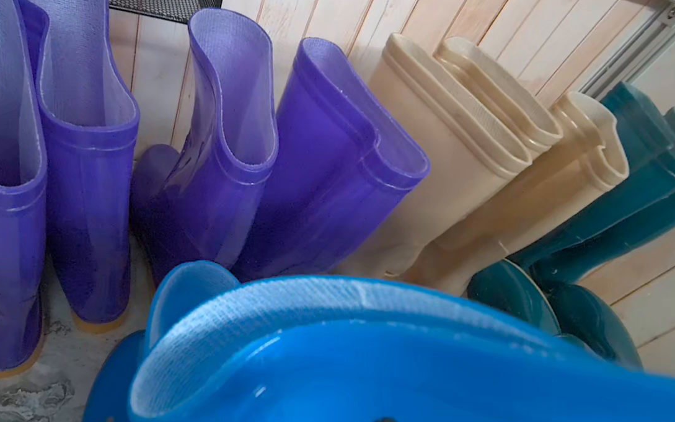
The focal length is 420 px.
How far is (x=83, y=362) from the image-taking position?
1.134 feet

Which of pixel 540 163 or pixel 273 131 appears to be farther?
pixel 540 163

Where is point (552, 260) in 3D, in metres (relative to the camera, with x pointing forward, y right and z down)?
(0.672, 0.290, 0.065)

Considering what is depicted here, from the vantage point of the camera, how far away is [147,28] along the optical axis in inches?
17.10

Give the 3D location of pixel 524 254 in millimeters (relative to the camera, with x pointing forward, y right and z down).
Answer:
(621, 236, 54)

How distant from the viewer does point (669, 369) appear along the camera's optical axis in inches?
30.20

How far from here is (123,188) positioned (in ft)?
0.73

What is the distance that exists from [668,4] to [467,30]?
0.32 m

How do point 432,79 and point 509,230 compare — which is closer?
point 432,79

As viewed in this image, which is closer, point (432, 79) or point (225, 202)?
point (225, 202)

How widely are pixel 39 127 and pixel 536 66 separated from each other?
0.74 meters

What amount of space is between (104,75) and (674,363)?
2.879 feet

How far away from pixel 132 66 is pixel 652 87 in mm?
784

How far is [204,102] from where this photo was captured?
265 millimetres

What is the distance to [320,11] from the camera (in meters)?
0.52

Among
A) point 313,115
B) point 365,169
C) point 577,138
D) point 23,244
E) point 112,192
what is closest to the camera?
point 23,244

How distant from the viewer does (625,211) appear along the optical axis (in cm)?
53.7

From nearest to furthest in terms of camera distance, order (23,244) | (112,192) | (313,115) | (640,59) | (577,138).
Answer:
(23,244), (112,192), (313,115), (577,138), (640,59)

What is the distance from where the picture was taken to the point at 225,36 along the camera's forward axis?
0.987 feet

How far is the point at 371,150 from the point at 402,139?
33 millimetres

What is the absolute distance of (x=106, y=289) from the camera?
315 millimetres

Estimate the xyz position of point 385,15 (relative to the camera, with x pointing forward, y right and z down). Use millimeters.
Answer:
(562, 56, -237)

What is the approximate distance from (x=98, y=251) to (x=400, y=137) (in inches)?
8.85
